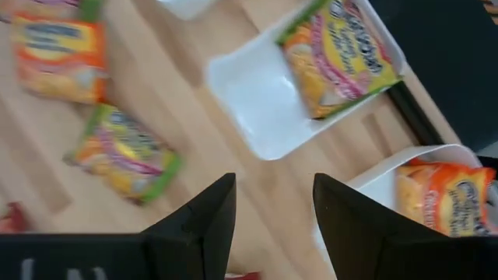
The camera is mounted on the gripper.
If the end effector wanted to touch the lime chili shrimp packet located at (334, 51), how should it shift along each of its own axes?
8.2 cm to the right, 5.2 cm up, 19.7 cm forward.
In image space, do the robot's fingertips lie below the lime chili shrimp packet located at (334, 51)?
Yes.
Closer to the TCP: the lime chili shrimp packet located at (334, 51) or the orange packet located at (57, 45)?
The lime chili shrimp packet.
